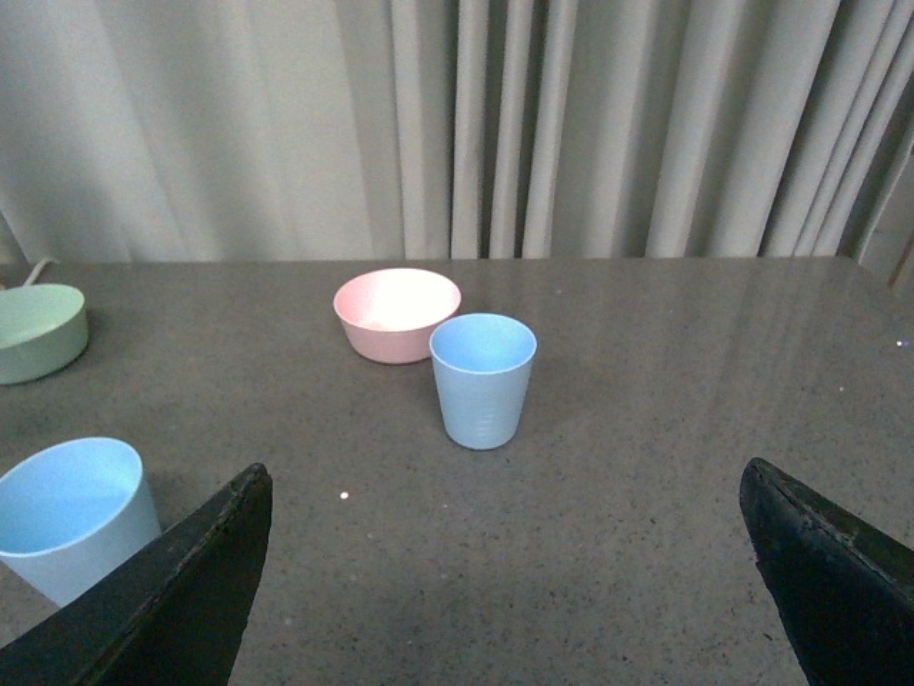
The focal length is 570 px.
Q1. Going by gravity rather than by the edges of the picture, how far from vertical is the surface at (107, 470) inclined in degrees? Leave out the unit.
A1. 9

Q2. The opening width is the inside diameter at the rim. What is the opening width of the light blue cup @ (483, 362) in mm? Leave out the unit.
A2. 73

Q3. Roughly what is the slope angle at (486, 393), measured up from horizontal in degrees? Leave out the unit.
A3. 79

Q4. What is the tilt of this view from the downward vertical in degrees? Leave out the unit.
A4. 58

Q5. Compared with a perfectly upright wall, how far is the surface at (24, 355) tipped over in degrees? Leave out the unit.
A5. 3

